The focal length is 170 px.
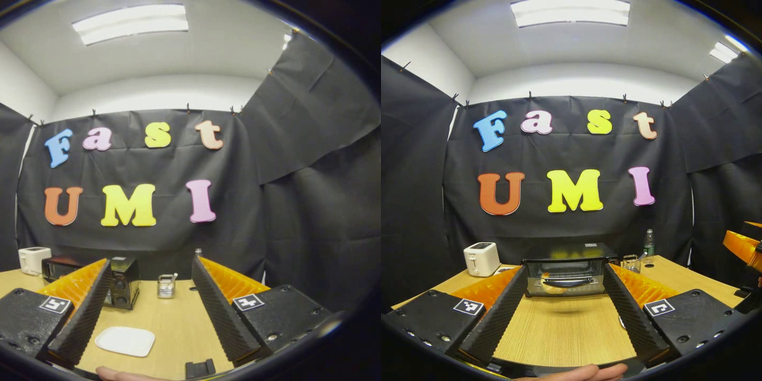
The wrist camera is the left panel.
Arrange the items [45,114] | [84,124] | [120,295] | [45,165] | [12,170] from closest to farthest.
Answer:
[120,295] → [12,170] → [45,165] → [84,124] → [45,114]

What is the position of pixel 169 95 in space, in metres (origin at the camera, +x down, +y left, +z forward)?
(-1.439, 0.194, 1.925)

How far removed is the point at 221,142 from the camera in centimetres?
130.8

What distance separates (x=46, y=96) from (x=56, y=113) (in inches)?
17.96

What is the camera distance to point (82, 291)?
0.08m

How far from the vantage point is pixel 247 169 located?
3.964 ft

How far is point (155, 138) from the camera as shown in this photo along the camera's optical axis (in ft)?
4.09

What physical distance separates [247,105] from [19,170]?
6.778 feet

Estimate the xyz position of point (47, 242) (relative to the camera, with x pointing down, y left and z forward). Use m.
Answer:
(0.425, 0.964, 0.818)

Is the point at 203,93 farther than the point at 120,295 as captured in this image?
Yes

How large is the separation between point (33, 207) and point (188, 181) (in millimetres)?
1196

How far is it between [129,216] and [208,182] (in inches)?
22.65

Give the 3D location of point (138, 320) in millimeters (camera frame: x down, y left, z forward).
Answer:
(473, 128, 372)

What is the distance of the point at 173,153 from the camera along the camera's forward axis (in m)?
1.23

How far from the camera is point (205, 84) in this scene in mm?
2086

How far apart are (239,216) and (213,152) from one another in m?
0.57

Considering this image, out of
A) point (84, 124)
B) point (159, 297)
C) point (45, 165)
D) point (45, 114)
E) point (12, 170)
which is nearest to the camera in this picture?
point (159, 297)

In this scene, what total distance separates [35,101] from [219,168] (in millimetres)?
2624

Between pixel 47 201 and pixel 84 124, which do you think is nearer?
pixel 47 201

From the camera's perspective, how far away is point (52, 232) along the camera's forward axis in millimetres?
857

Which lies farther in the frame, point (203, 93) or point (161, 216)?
point (203, 93)

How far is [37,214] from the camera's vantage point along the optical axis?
0.86m

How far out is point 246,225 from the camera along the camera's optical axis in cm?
104.3
